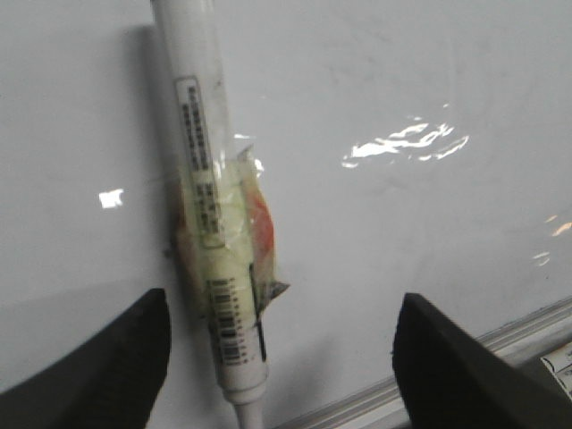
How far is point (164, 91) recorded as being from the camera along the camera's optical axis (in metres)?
0.131

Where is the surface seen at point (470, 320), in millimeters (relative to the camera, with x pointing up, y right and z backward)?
(-53, 79, -191)

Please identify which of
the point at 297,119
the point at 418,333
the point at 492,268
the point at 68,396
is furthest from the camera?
the point at 492,268

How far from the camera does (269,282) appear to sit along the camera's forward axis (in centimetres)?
13.7

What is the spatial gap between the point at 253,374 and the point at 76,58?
0.101 m

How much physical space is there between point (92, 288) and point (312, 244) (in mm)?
71

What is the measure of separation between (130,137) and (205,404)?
87 mm

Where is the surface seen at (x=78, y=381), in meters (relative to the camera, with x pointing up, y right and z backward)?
(-0.030, -0.034, -0.072)

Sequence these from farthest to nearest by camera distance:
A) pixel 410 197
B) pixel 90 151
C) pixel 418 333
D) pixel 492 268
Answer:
1. pixel 492 268
2. pixel 410 197
3. pixel 90 151
4. pixel 418 333

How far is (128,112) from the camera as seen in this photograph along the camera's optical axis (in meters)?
0.127

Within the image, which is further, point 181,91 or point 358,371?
point 358,371

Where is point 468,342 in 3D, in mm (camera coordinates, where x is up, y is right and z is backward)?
(-30, 37, -90)

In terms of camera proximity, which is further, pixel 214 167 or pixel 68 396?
pixel 214 167

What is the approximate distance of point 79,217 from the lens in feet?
0.403

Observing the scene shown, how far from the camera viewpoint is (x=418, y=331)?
10.0 cm

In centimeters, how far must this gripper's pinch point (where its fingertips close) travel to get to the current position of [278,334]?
3.8

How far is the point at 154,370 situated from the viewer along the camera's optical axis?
0.099 metres

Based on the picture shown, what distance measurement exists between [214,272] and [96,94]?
2.34 inches

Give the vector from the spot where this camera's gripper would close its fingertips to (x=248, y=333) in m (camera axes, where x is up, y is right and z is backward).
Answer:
(-0.006, -0.010, -0.008)

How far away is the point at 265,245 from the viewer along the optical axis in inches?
5.38

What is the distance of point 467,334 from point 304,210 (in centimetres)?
7.3

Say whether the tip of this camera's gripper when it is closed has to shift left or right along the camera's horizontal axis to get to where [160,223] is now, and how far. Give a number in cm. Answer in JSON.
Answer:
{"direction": "left", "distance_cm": 3.7}

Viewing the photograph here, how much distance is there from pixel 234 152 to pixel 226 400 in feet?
0.247

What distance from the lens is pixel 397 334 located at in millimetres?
115

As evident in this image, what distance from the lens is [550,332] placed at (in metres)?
0.216

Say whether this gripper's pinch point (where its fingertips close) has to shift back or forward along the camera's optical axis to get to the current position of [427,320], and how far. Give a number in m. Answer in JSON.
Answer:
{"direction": "back", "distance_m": 0.018}
